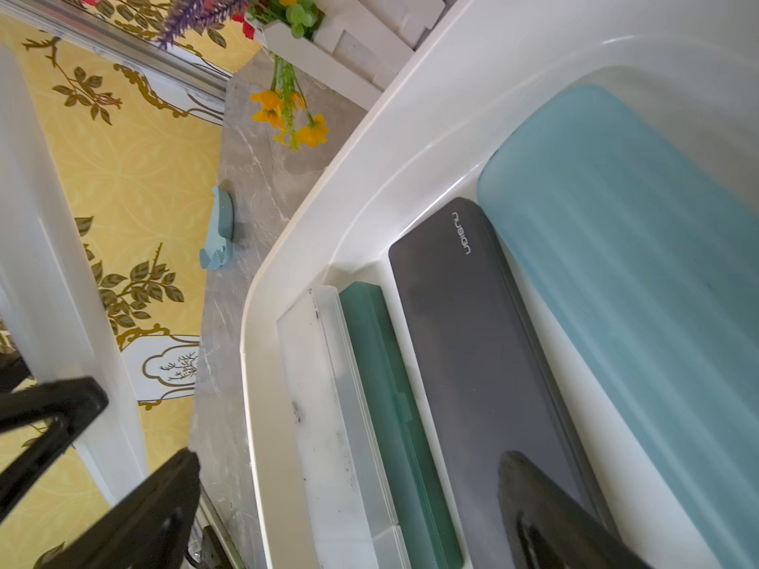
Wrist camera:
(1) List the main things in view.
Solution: A white bin, a translucent case, a dark green case, a dark grey case, a light blue ridged case, a small light blue object, flowers, a white picket fence, yellow patterned wallpaper and dark gripper parts.
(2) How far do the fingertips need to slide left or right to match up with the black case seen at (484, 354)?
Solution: 79 millimeters right.
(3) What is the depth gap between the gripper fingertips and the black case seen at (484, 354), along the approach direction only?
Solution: Approximately 83 millimeters.
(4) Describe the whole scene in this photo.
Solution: A white tub or bin holds several long cases side by side: a translucent whitish one, a dark green one, a dark grey one and a large light blue one with ridges. Beyond its rim is a grey marbled surface with a small light blue object and some artificial-looking flowers by a white picket fence. Yellow patterned wallpaper covers the background, and dark gripper parts show at the edges of the view.
